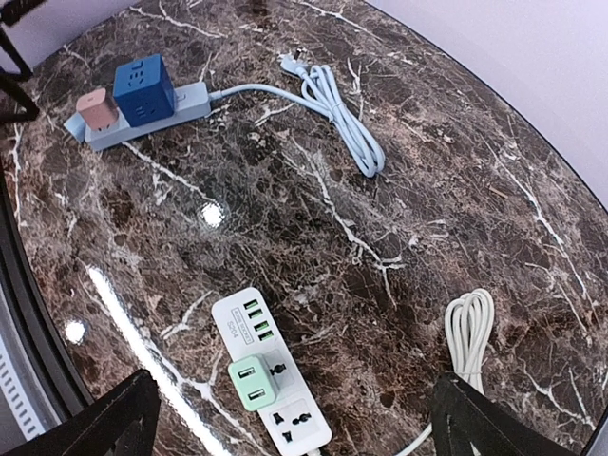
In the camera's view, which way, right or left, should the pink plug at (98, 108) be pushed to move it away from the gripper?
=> left
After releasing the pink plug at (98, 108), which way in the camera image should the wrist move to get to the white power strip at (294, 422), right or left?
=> right
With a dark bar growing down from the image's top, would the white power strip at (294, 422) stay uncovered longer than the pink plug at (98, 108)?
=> yes
